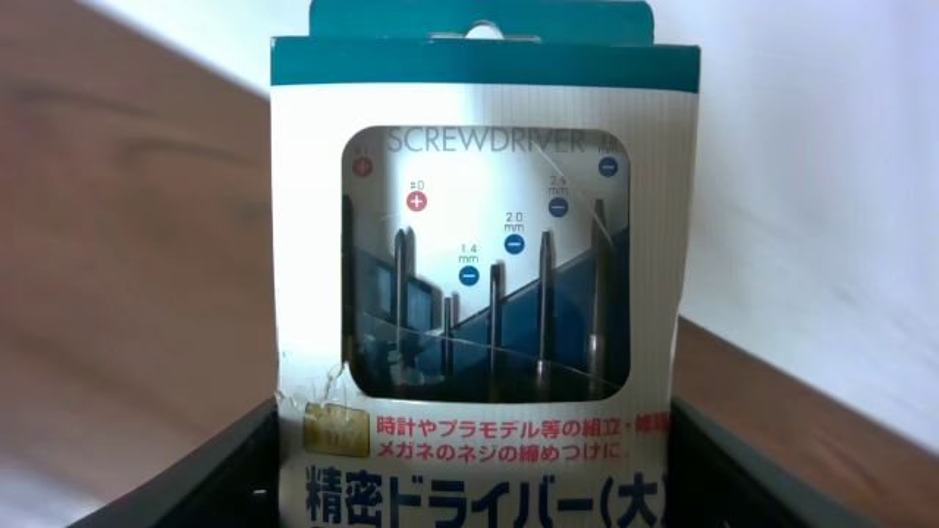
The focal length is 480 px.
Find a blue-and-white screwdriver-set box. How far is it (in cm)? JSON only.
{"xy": [484, 122], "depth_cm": 8.3}
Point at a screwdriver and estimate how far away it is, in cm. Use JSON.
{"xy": [597, 236], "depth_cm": 8.5}
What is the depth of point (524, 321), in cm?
8.7
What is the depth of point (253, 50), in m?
0.405
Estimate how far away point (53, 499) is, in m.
0.302
